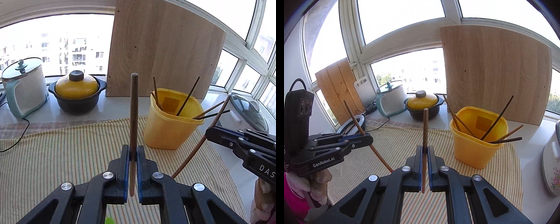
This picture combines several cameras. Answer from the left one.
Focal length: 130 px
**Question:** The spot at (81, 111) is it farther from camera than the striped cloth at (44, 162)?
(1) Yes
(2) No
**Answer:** 1

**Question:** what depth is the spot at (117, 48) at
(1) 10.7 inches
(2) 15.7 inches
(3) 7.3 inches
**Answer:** 2

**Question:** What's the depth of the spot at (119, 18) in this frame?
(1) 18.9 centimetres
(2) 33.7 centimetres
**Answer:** 2

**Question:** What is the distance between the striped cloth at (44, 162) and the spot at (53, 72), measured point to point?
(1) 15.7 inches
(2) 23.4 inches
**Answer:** 1

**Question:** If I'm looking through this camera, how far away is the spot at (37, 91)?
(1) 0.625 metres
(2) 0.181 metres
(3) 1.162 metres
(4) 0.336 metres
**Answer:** 4

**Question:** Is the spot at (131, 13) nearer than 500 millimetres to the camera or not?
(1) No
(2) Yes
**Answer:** 2

